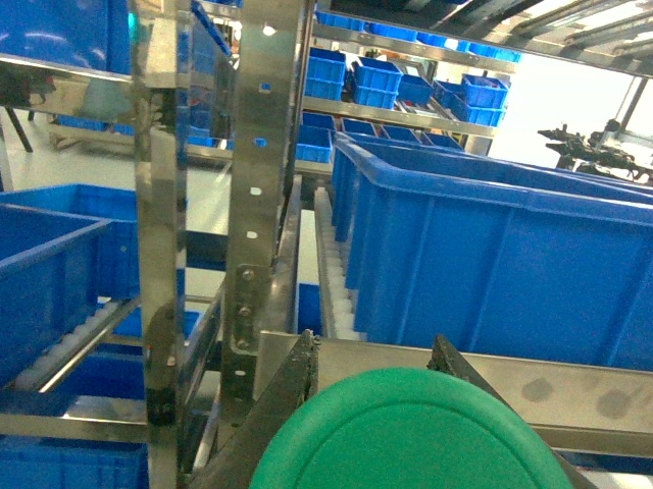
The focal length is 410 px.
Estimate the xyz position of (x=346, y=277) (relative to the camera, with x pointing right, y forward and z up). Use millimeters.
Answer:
(15, 524, -31)

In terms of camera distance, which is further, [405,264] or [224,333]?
[224,333]

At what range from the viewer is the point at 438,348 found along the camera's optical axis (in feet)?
0.31

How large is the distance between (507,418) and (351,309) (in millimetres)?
415

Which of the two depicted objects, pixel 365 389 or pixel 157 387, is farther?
pixel 157 387

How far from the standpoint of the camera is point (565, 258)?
1.154ft

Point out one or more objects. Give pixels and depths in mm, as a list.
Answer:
- green button (407, 437): 60 mm
- steel shelf rail (572, 381): 373 mm

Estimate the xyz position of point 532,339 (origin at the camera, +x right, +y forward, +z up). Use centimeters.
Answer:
(18.4, 38.1, -8.1)

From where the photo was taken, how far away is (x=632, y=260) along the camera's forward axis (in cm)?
35.6

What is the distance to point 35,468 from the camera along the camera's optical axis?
628 millimetres

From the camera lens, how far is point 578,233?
343mm

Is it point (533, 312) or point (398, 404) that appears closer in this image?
point (398, 404)

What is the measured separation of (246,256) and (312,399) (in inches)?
14.85

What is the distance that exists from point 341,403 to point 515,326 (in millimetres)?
352

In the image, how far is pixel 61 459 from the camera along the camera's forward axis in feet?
2.05

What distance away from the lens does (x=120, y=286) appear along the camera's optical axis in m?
0.79

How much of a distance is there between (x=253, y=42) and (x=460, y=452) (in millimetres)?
366

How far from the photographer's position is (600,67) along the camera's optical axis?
1091 mm
